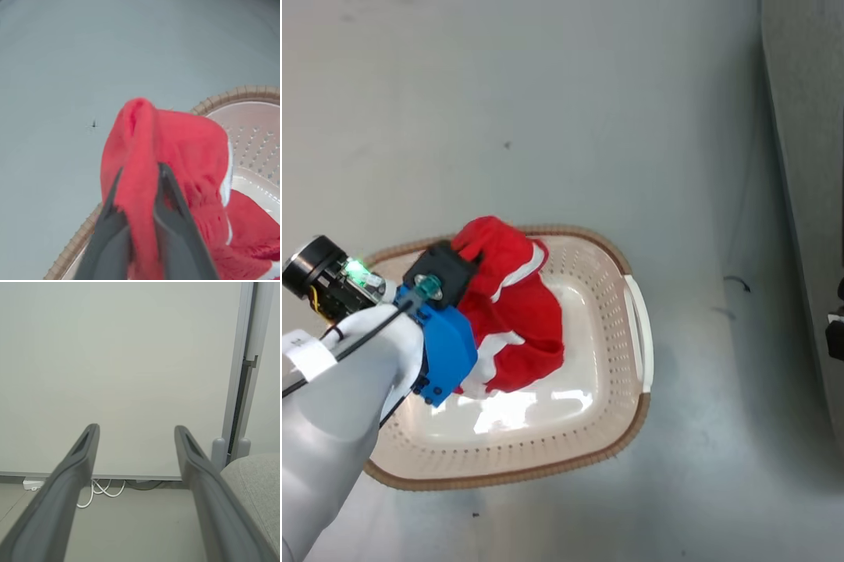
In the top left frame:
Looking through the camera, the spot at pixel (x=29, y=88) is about 0.49 m away.
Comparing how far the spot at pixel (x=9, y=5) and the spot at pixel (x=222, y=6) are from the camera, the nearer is the spot at pixel (x=222, y=6).
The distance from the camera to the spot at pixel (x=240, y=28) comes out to 0.46 m.
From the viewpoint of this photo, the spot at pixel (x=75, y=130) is 0.45 m away.
